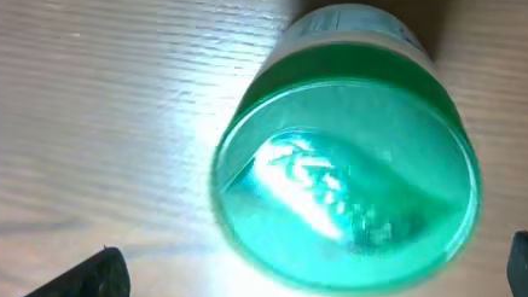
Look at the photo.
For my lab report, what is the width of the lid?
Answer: 0.065 m
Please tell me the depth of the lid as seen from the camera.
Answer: 0.096 m
